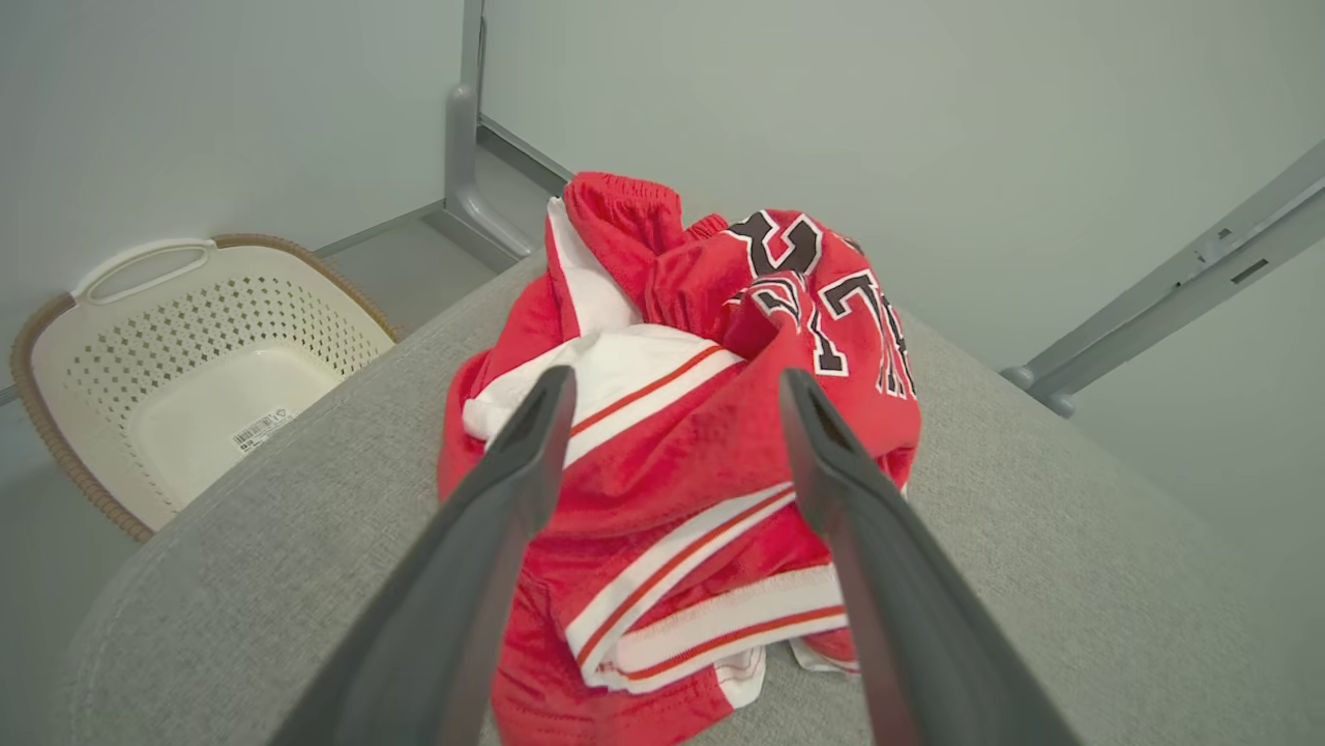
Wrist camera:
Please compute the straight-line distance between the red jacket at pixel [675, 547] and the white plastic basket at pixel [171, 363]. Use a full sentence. The distance of the red jacket at pixel [675, 547] from the white plastic basket at pixel [171, 363] is about 63.2 cm.
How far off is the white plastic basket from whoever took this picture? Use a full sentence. The distance from the camera to the white plastic basket is 52.2 cm.
